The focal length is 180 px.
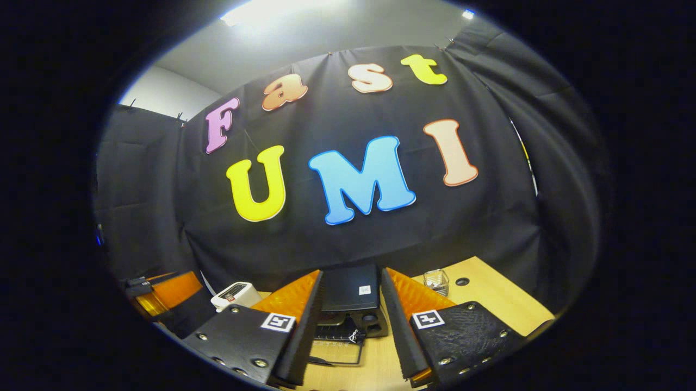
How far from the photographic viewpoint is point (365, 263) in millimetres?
634

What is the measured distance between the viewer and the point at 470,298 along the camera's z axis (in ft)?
1.19

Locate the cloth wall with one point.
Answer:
(163, 217)

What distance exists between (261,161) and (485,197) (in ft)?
3.14

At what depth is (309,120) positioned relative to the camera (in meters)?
0.62

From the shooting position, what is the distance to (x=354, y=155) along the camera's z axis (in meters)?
0.61

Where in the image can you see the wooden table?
(500, 296)

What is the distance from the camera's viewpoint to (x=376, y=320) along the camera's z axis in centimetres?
30.9

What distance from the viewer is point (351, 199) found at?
0.62m

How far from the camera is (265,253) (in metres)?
0.66

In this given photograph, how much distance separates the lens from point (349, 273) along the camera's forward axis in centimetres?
49.4

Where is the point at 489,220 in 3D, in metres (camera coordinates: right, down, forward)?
(0.608, 0.103, 0.571)

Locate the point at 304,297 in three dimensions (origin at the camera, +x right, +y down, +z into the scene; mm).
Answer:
(-29, 73, 94)

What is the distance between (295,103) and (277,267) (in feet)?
2.70

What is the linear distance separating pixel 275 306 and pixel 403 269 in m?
0.65

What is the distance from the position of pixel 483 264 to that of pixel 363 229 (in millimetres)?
548
